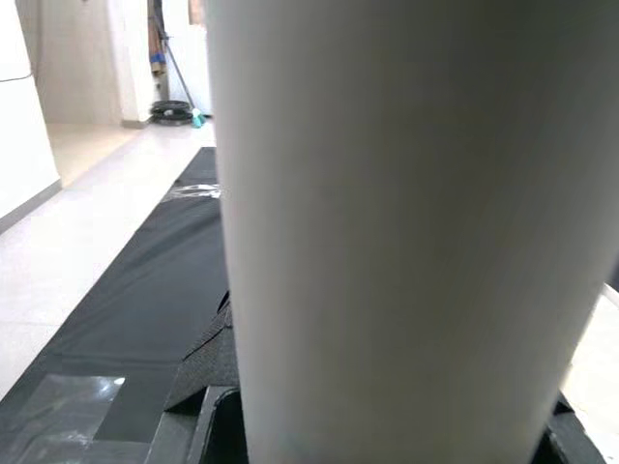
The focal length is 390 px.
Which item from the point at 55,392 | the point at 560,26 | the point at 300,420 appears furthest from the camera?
the point at 55,392

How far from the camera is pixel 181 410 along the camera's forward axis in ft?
0.216

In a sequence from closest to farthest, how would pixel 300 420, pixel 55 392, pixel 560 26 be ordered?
1. pixel 560 26
2. pixel 300 420
3. pixel 55 392

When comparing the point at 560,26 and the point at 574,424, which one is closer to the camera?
the point at 560,26

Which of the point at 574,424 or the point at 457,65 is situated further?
the point at 574,424

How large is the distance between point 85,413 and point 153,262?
0.170 m

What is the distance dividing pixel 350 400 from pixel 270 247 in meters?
0.025

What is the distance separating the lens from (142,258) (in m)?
0.401

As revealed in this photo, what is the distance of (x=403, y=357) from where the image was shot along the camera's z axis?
2.05 inches

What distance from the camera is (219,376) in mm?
68

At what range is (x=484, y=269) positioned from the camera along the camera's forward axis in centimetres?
4.7

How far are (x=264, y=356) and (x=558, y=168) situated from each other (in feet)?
0.155

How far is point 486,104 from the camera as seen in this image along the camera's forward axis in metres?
0.044

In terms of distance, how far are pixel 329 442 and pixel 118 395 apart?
0.251 m

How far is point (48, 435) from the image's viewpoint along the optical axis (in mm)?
234

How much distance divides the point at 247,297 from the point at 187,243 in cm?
39.4

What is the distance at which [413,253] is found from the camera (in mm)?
48

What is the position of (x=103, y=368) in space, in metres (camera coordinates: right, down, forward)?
(-0.149, 0.101, 0.279)

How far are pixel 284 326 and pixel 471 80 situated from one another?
3.9cm

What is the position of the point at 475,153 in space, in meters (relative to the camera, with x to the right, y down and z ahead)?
(0.019, -0.009, 0.045)

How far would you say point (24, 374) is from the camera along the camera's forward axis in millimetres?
272

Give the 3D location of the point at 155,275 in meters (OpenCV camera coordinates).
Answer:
(-0.151, 0.046, 0.379)
